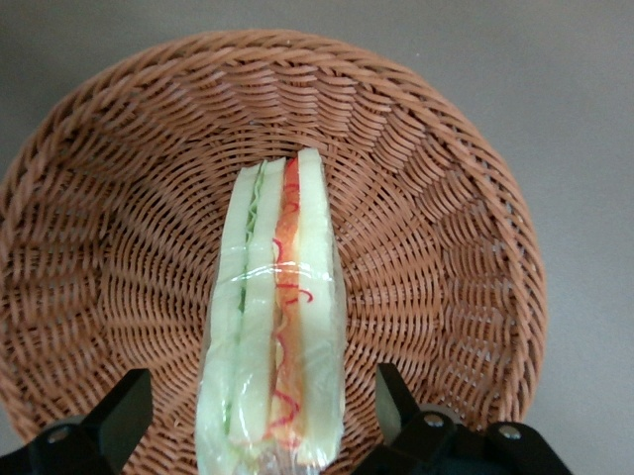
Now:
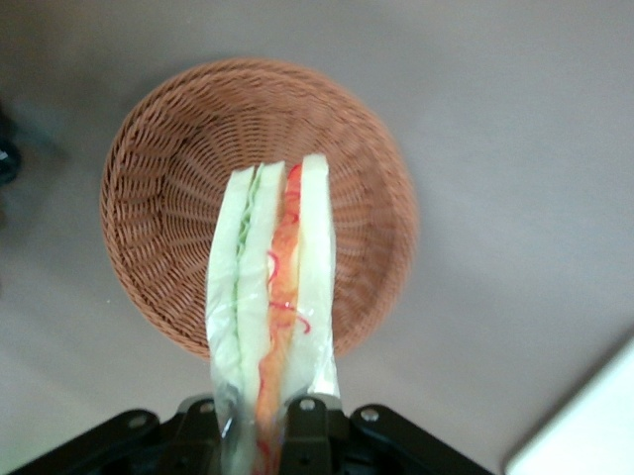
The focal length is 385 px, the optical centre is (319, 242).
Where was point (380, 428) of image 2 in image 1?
on the gripper
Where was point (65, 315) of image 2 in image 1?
out of view
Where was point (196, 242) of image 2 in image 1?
[154, 327]
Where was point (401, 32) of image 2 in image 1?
[526, 48]
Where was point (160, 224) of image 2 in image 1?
[97, 288]
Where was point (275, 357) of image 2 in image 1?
moved
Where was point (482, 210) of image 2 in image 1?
[604, 324]
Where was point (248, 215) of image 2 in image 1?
moved
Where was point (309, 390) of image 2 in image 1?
moved
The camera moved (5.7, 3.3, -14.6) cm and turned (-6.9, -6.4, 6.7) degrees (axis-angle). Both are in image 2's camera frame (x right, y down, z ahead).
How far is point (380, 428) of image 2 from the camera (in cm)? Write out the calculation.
Match in image 1: it moves with the camera, so can't triangulate
Estimated depth ≈ 10.3 cm
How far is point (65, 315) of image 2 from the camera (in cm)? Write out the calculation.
Match in image 1: out of view, so can't triangulate
Estimated depth ≈ 45.9 cm
